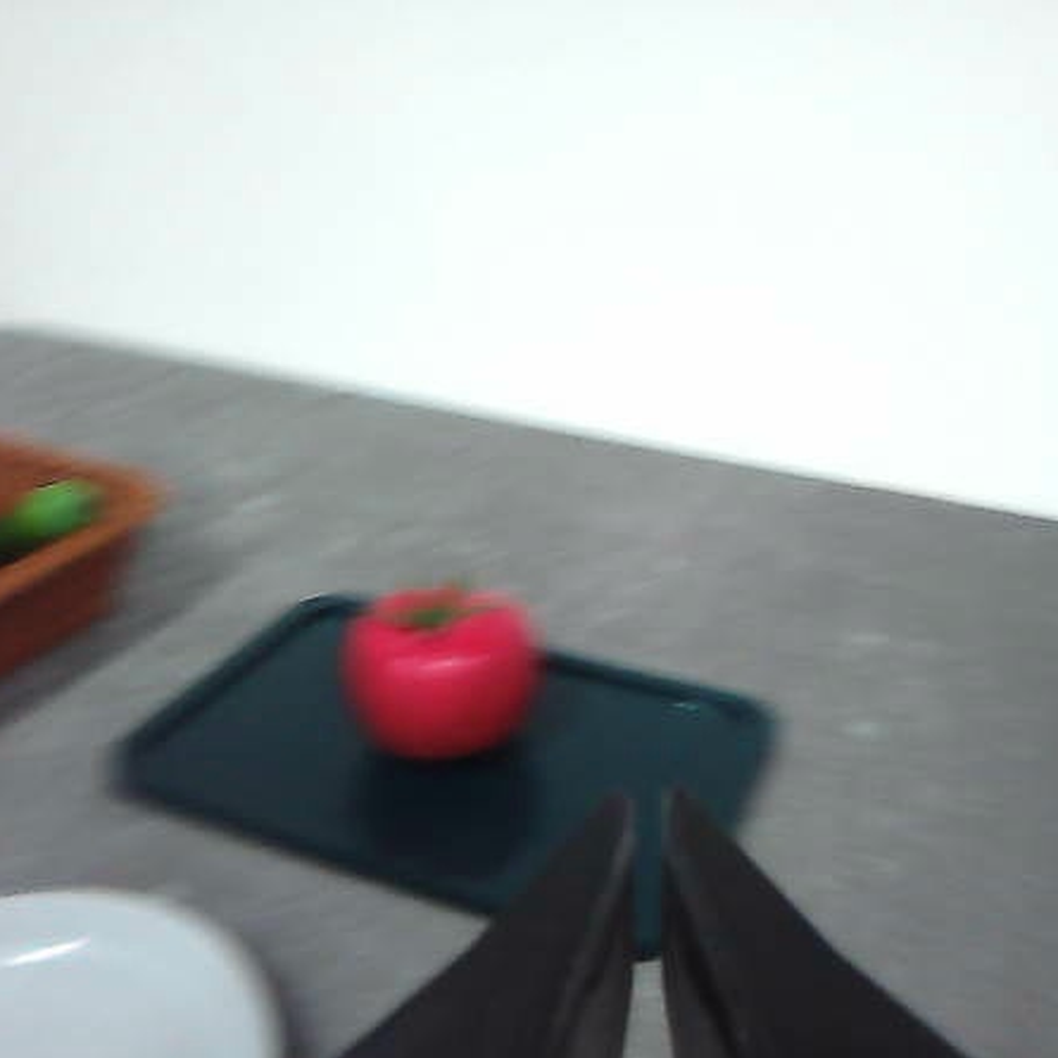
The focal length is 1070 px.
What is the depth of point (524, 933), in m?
0.089
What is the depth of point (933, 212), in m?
0.662
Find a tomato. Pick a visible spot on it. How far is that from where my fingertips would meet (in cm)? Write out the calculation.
Where the fingertips would meet: pixel (650, 824), depth: about 12.3 cm
Tomato: pixel (438, 671), depth: about 44.3 cm
Ahead = object depth - fingertip depth = 44.3 - 12.3 = 32.0 cm
Right of the fingertips: about -8.5 cm
Down from the fingertips: about 1.4 cm
Total distance = sqrt(ahead^2 + right^2 + down^2) = sqrt(32.0^2 + (-8.5)^2 + 1.4^2) = 33.1 cm
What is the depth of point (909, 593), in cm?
62.8
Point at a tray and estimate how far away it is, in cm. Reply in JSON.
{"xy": [624, 761], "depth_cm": 48.2}
